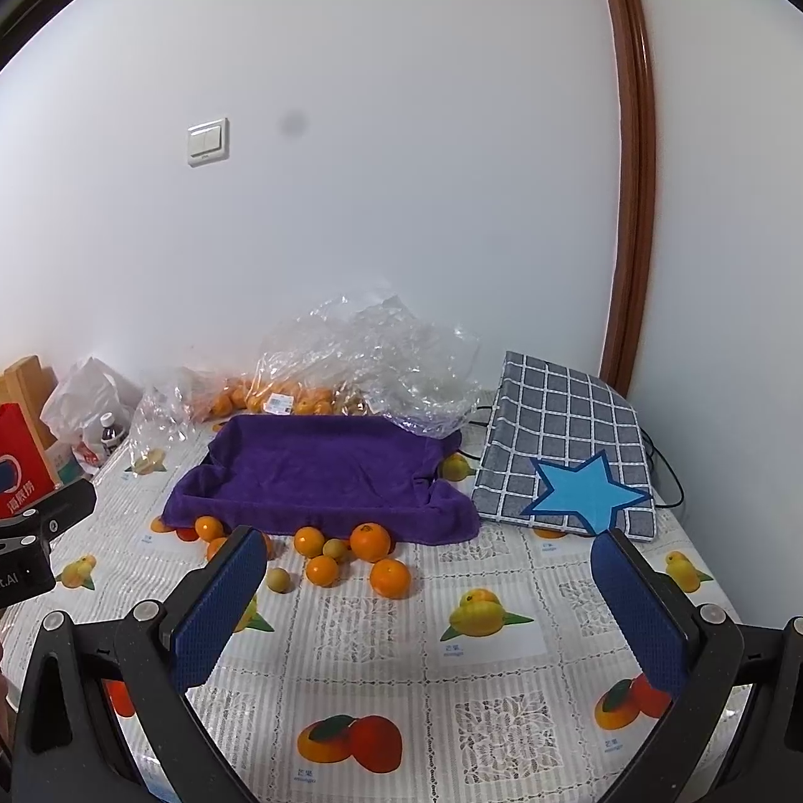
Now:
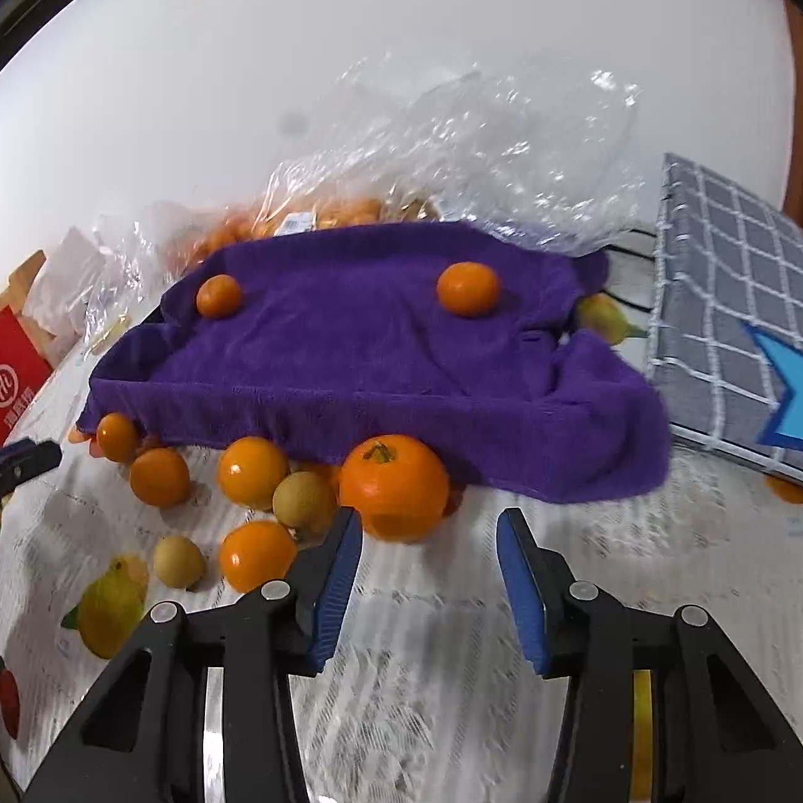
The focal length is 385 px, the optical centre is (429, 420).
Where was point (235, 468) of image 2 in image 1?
[302, 539]
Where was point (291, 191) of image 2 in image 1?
[273, 376]
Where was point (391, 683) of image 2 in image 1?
[379, 607]
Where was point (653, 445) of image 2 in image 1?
[469, 521]
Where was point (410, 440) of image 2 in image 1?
[376, 524]
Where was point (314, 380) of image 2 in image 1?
[321, 504]
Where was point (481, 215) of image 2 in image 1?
[394, 414]
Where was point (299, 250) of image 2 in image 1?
[290, 427]
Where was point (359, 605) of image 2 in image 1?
[362, 584]
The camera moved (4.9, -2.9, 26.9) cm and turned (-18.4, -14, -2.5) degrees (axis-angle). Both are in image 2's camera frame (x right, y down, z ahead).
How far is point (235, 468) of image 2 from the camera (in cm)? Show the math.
Match in image 1: (302, 539)
Lens distortion: too large to triangulate
Depth ~ 15.3 cm
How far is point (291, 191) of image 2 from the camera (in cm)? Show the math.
Match in image 1: (273, 376)
Lens distortion: too large to triangulate
Depth ~ 37.8 cm
